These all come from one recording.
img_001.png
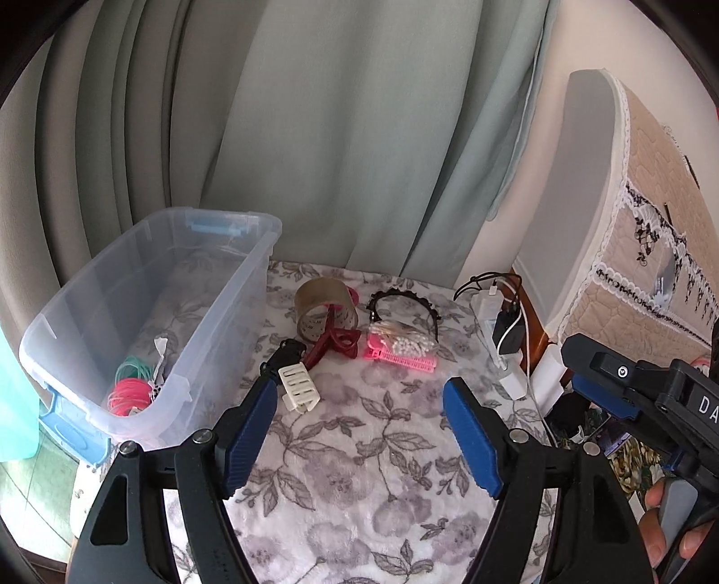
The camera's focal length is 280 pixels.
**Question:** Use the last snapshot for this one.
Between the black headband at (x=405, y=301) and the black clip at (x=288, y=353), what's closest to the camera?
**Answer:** The black clip.

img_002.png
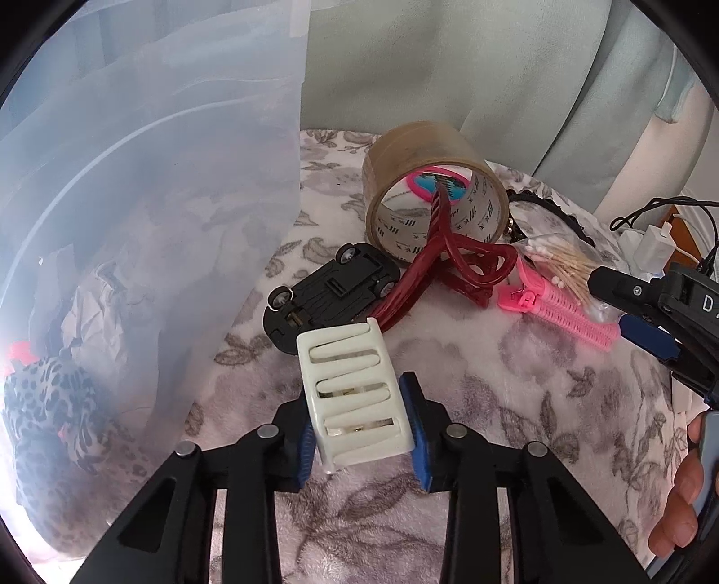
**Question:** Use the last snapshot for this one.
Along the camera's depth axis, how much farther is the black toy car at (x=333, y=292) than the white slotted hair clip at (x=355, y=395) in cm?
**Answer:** 4.8 cm.

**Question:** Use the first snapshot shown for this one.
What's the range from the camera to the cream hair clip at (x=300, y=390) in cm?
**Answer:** 28.7 cm.

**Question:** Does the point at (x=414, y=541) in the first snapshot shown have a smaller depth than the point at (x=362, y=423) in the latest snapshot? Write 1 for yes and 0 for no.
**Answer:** 0

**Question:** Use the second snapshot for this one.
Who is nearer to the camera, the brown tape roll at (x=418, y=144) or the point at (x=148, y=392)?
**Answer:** The point at (x=148, y=392).

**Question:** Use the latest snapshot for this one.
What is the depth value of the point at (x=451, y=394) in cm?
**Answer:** 13.2 cm.

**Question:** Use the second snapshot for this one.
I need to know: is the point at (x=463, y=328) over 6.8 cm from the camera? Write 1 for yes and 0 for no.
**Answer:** 1

